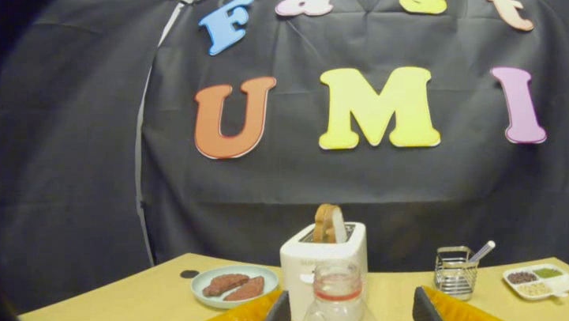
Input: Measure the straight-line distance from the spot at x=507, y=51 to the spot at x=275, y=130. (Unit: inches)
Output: 33.5
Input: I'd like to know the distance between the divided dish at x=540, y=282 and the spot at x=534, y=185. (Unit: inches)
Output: 14.6
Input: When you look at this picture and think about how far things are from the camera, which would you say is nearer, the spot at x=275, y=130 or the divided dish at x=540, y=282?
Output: divided dish at x=540, y=282
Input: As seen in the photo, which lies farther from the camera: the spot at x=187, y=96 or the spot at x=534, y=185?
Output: spot at x=187, y=96
